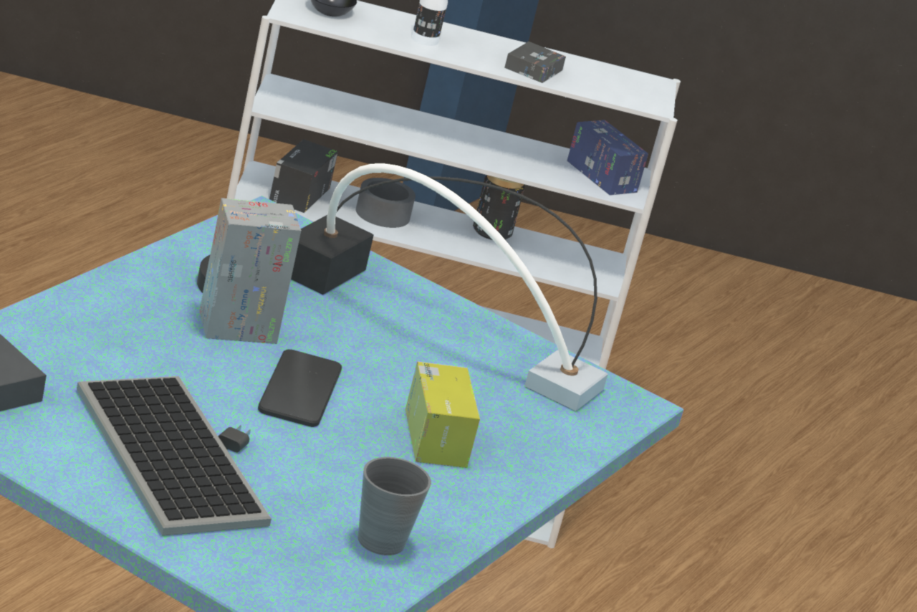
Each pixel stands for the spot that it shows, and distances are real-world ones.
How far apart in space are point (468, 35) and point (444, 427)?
1.444m

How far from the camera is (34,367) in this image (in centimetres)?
284.5

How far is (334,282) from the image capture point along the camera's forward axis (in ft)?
10.664

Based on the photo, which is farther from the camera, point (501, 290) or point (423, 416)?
point (501, 290)

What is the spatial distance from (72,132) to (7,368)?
279.2 centimetres

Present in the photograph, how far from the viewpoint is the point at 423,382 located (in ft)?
9.670

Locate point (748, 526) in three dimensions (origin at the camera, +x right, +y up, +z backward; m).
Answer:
(0.562, -0.427, -4.701)

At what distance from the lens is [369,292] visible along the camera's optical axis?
10.739 feet

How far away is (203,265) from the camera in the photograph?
3.185 m

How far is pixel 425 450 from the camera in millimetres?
2914

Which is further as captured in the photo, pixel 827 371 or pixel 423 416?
pixel 827 371

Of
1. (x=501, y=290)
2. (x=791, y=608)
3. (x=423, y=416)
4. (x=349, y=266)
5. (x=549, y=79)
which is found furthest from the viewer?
(x=501, y=290)

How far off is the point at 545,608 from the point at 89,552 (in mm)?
811

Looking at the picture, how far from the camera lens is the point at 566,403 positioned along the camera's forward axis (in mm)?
3114

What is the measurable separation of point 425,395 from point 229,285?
0.303m

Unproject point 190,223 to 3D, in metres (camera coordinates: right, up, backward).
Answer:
(-0.586, 0.179, -5.291)

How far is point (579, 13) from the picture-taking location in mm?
5531
